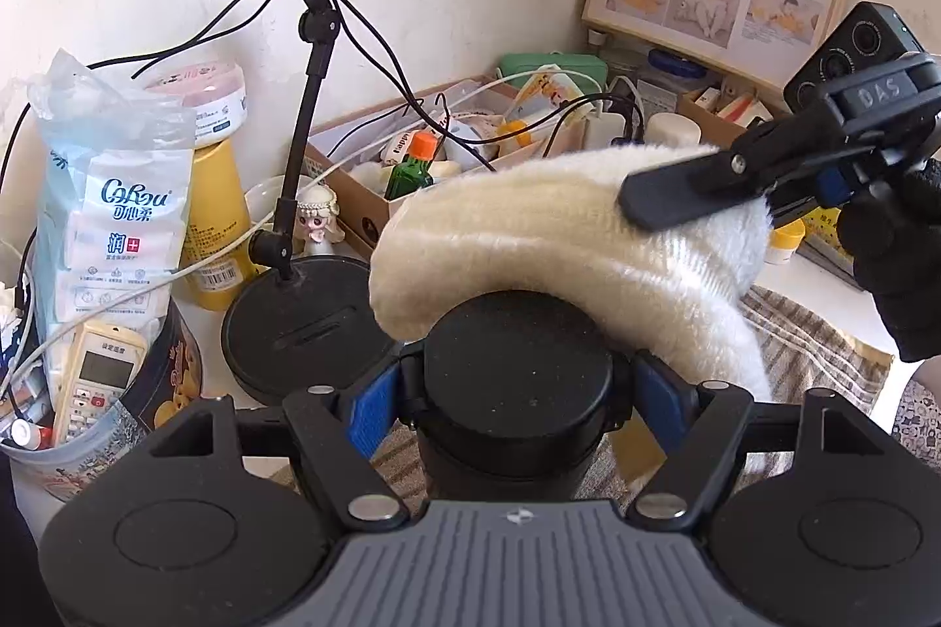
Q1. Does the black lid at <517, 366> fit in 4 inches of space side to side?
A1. yes

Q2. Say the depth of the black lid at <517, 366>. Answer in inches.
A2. 4.8

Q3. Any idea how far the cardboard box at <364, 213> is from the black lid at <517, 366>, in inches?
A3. 13.1

